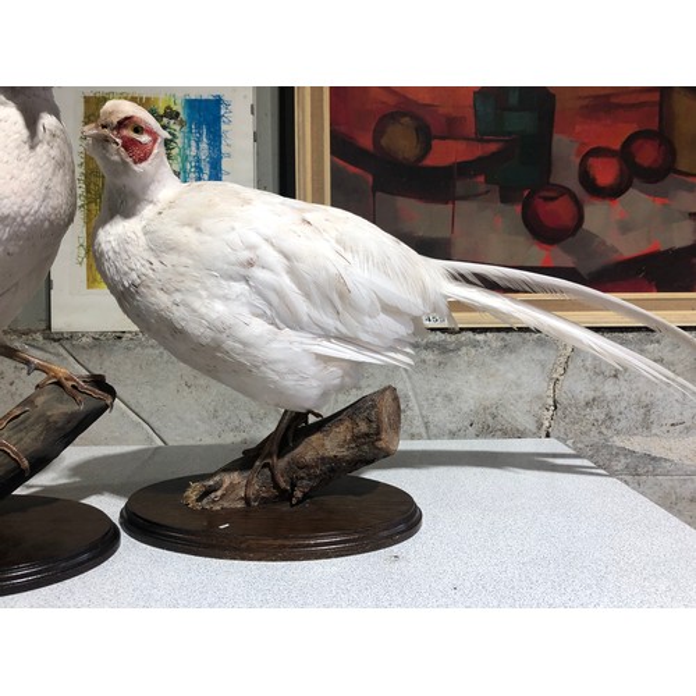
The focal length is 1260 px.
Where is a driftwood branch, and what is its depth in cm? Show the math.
Pixel: (309, 457)
Edge pixels: (192, 507), (398, 415)
Apparent size = sqrt((398 - 192)^2 + (507 - 415)^2) = 226 px
Physical size: about 18.1 cm
Depth = focal length * physical size / apparent size = 1260 * 18.1 / 226 = 100.9 cm
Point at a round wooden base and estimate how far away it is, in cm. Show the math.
Pixel: (274, 524)
Edge pixels: (121, 524), (419, 521)
Apparent size = sqrt((419 - 121)^2 + (524 - 521)^2) = 298 px
Physical size: about 23.1 cm
Depth = focal length * physical size / apparent size = 1260 * 23.1 / 298 = 97.7 cm
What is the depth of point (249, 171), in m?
1.262
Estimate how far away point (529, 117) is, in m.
1.286
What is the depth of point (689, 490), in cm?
134.8
